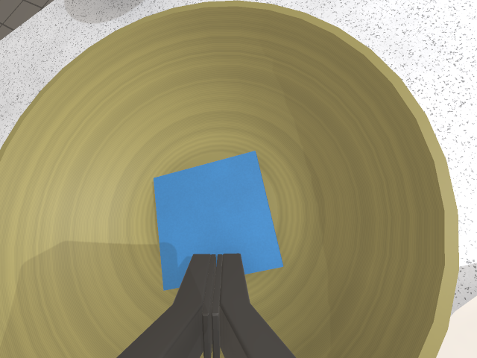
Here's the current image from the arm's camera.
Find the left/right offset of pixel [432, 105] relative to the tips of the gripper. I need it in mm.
right by 108
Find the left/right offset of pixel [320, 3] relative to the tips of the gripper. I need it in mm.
right by 63
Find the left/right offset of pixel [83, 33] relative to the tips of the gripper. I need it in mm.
left by 110
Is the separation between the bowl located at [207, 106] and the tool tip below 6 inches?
yes
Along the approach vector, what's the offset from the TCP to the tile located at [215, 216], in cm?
1.8
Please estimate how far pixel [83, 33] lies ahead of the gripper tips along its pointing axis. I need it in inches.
4.9
